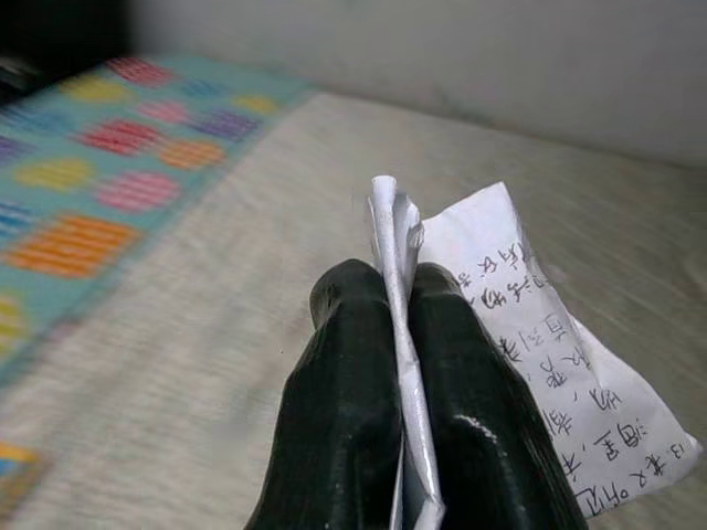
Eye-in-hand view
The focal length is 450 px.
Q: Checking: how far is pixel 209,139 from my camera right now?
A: 95.1 centimetres
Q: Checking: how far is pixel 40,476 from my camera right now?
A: 39.0 centimetres
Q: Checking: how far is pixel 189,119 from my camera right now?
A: 101.0 centimetres
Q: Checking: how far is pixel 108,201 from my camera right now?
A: 73.3 centimetres
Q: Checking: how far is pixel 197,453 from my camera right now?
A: 42.4 centimetres
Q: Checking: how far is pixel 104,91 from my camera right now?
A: 105.4 centimetres
